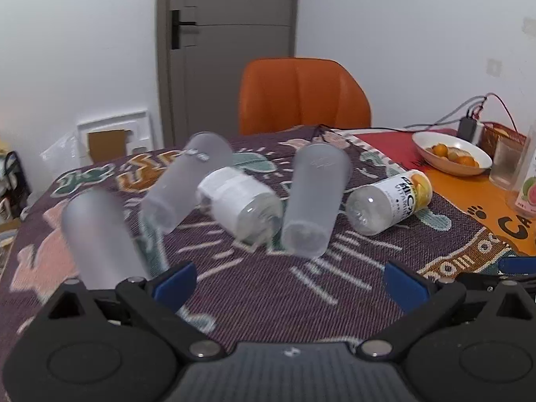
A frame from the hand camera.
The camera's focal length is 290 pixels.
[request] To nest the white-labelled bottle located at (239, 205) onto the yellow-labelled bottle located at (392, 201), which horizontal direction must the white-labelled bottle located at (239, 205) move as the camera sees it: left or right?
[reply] right
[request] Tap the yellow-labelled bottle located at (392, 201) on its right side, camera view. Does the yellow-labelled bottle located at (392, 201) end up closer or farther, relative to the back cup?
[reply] closer
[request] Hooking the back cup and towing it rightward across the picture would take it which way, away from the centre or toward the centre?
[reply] toward the centre
